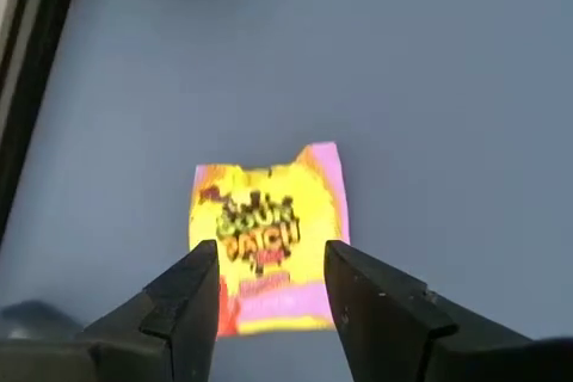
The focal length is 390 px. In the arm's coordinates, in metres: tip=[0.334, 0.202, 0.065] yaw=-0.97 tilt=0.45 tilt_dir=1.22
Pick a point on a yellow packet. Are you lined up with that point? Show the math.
Yellow packet: at (272, 210)
Spot straight below the gripper: (300, 243)
Gap right in the picture ≈ -0.011 m
Gap up in the picture ≈ 0.015 m
Picture right, in the arm's axes = (cos(yaw), sin(yaw)) = (cos(-0.97), sin(-0.97)) = (0.565, -0.825)
Picture up, in the arm's axes = (-sin(yaw), cos(yaw)) = (0.825, 0.565)
Move = gap right * picture right + gap up * picture up = -0.011 * (0.565, -0.825) + 0.015 * (0.825, 0.565) = (0.006, 0.018) m
Goal = tip + move = (0.334, 0.202) + (0.006, 0.018) = (0.340, 0.220) m
Length of the move = sqrt(0.006^2 + 0.018^2) = 0.019 m
Lined up (within 0.02 m)? 0.019 < 0.02, so yes
